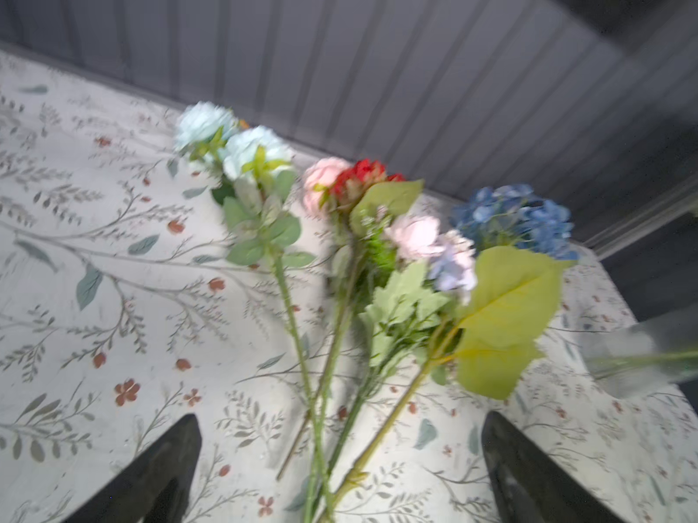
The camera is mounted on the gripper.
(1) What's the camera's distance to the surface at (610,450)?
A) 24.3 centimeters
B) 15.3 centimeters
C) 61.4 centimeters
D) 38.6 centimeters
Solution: D
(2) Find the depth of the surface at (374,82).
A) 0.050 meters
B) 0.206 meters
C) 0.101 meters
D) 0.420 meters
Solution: D
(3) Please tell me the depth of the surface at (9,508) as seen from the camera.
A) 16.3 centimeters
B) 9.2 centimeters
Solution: A
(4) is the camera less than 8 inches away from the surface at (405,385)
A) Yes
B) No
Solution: B
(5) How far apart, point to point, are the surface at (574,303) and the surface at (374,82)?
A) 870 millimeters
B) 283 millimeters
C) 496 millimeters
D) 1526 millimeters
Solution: C
